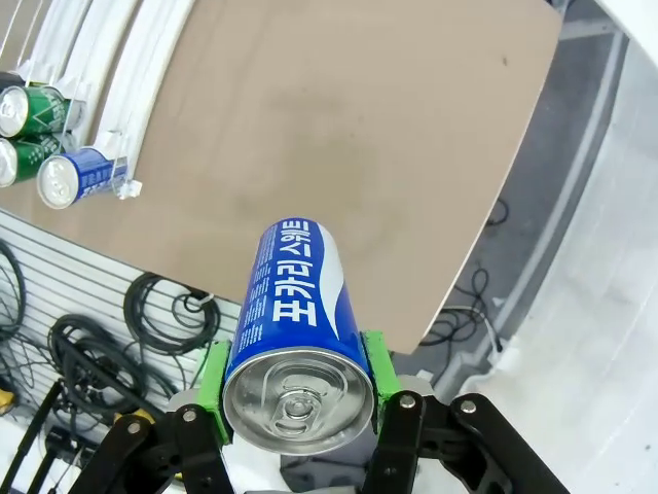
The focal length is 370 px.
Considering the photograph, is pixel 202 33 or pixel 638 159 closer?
pixel 202 33

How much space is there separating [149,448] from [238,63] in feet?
1.405

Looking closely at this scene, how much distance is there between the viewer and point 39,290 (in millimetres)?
594

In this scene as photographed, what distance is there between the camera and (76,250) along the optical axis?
58.1cm

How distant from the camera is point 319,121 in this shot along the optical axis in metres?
0.437

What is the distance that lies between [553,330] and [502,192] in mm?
666

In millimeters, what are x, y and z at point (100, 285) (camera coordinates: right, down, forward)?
(-432, 55, 612)

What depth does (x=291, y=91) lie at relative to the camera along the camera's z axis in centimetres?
41.9

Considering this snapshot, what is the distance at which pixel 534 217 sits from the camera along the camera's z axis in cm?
156.4

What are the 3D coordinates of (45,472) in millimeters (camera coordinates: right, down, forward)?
(-654, 499, 568)

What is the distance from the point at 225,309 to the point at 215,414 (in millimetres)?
571

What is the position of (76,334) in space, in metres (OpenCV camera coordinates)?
(-0.517, 0.161, 0.631)

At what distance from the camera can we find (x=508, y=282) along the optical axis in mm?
1651

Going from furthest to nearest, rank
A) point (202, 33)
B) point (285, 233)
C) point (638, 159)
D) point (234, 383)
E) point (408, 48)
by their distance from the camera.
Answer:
point (638, 159), point (408, 48), point (202, 33), point (285, 233), point (234, 383)

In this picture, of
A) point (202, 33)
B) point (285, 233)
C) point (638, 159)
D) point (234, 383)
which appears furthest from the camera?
point (638, 159)

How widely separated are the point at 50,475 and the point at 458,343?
1.727 metres

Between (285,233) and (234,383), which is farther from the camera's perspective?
(285,233)

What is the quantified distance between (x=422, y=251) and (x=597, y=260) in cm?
129.3

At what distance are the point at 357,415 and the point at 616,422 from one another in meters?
1.362

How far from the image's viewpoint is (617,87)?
1.349 metres

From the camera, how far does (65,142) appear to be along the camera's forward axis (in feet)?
1.178

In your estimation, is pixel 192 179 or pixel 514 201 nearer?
pixel 192 179

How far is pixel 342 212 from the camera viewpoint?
0.481 metres
